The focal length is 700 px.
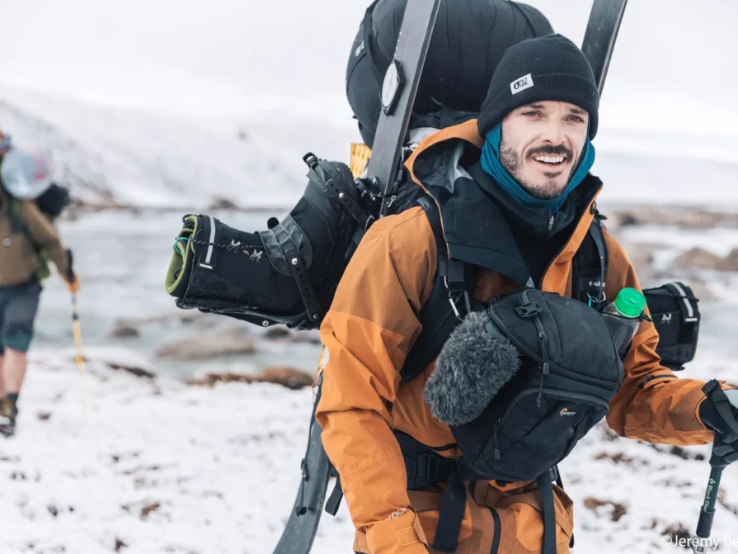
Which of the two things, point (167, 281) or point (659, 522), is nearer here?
point (167, 281)

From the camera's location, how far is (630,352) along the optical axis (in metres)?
2.05

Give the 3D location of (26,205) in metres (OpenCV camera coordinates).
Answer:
(-2.67, -0.56, 5.42)

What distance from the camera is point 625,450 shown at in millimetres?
4755

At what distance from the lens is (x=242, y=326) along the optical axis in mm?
9760

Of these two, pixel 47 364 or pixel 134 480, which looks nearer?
pixel 134 480

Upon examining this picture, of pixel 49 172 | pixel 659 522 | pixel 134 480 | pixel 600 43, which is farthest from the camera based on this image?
pixel 49 172

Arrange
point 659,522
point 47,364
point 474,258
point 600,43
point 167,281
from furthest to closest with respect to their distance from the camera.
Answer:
1. point 47,364
2. point 659,522
3. point 600,43
4. point 167,281
5. point 474,258

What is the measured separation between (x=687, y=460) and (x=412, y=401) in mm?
3519

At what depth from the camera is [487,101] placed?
71.6 inches

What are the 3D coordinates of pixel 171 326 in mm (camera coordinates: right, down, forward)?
(-2800, 700, 9832)

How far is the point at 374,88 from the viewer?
2236mm

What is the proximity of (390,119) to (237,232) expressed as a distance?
562 mm

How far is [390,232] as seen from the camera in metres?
1.66

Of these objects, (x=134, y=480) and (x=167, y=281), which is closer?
(x=167, y=281)

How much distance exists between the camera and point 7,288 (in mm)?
5466

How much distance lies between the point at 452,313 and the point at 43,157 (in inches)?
183

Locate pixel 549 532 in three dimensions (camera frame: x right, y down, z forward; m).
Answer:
(0.47, 0.67, 1.82)

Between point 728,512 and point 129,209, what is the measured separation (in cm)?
1274

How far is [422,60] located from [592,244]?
692mm

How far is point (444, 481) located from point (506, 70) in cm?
108

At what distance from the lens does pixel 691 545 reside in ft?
11.9

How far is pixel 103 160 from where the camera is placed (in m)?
15.7
